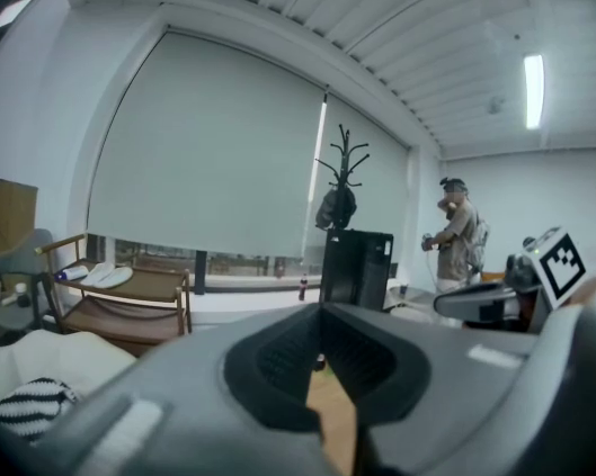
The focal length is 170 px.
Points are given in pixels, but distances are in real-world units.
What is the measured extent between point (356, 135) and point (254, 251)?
1600 millimetres

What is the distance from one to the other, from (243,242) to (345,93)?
185.1cm

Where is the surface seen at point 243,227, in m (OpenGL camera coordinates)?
(-0.399, 0.071, -1.233)

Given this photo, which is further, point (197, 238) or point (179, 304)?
point (197, 238)

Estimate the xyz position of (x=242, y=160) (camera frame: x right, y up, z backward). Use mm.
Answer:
(-414, 562, -1147)

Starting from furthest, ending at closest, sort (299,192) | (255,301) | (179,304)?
(299,192)
(255,301)
(179,304)

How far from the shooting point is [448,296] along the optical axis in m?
0.164

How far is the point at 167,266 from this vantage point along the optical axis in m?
1.128

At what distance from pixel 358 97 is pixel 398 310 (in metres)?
2.420

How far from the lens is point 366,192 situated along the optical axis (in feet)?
5.736

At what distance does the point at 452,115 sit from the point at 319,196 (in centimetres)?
226.8

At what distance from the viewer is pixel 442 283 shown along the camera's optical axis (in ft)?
3.742

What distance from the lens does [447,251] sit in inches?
43.92

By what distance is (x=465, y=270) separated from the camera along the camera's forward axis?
3.302 ft

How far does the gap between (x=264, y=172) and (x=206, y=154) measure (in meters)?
0.437

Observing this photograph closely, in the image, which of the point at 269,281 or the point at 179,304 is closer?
the point at 179,304

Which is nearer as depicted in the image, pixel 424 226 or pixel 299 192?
pixel 299 192

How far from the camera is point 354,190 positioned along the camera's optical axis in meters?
1.658

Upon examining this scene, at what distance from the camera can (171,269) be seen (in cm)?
114.3

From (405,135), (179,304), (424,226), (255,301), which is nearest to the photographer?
(179,304)

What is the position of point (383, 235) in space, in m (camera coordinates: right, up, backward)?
(0.605, 0.007, -1.119)

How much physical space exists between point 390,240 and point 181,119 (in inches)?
68.50

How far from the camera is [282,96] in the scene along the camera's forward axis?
1.182 meters
